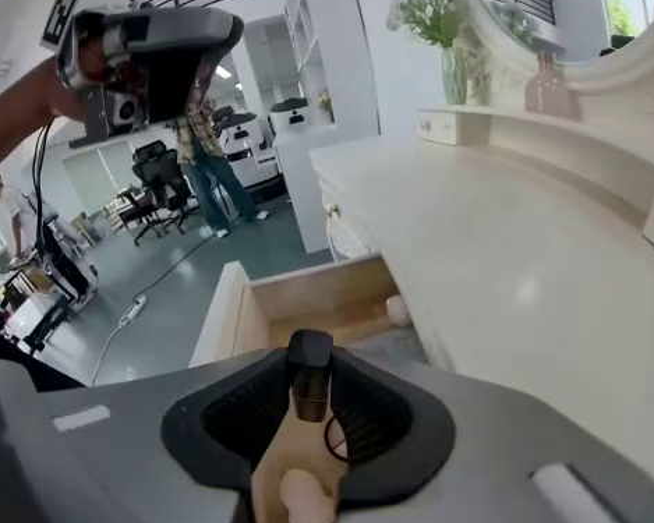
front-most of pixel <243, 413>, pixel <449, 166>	Pixel <243, 413>
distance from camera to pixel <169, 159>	1.78 meters
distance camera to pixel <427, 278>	0.15 meters
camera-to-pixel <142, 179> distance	1.74 meters
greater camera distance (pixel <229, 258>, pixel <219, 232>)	Pixel <219, 232>
